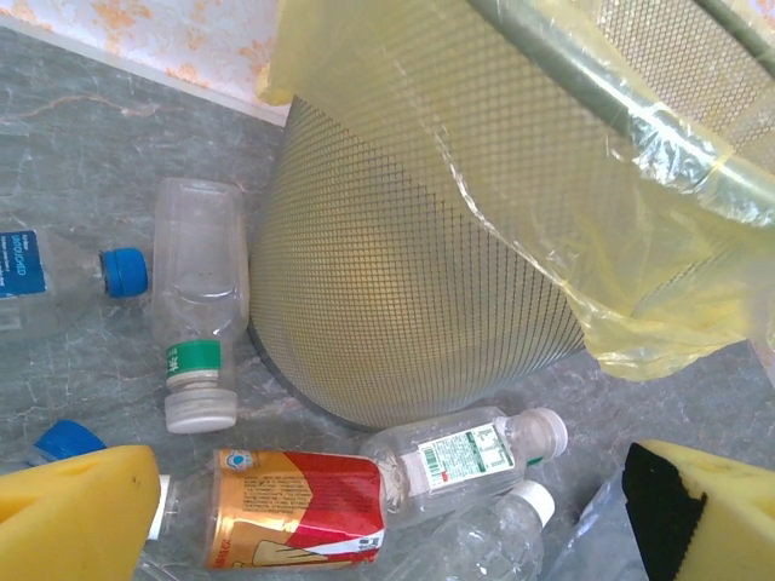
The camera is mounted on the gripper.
(1) If a cord tied at the lens exactly reached the loose yellow liner located at (678, 279), would it be too short for the red-labelled bottle located at (297, 522)?
Solution: yes
(2) Leave the rightmost of the two items and take the other. Which one gets taken, the red-labelled bottle located at (297, 522) or the loose yellow liner located at (678, 279)?
Solution: the red-labelled bottle
(3) If the wrist camera were aimed at the loose yellow liner located at (678, 279), which way should it pan to aim at the red-labelled bottle located at (297, 522), right or left?
Solution: left
